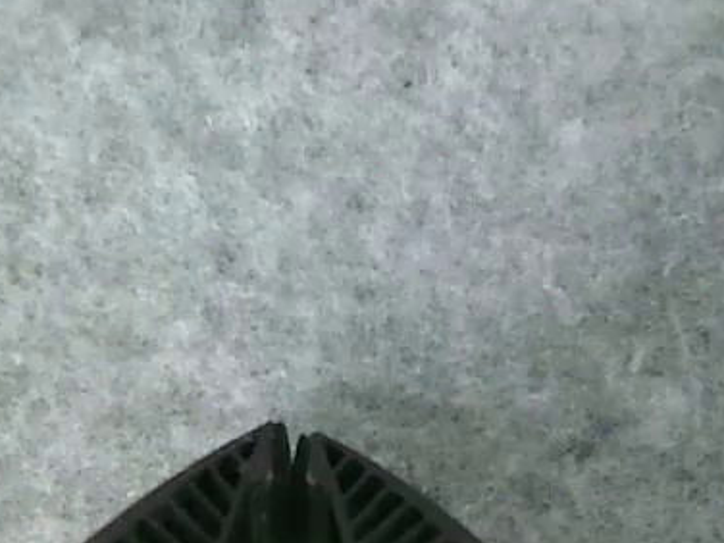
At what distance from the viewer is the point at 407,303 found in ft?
0.463

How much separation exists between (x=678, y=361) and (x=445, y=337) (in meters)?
0.039

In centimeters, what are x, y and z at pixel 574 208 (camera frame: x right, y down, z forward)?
(3.5, -1.0, 14.6)

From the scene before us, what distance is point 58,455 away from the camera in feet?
0.435

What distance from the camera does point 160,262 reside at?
13.9 cm

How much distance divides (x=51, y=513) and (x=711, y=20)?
135mm

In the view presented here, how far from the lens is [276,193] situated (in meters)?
0.142

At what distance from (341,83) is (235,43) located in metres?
0.019

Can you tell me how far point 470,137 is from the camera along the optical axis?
0.146 m

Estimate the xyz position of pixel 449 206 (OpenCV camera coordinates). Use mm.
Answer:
(14, -11, 144)

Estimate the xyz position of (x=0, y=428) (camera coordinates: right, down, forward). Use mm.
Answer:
(-55, 24, 132)

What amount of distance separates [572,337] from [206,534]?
6.9cm

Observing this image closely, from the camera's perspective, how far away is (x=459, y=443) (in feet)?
0.456

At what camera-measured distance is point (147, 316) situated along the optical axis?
13.7 cm

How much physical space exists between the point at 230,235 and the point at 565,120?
59 mm

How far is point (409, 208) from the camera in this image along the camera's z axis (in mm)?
143

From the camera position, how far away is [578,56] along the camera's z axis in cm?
15.0
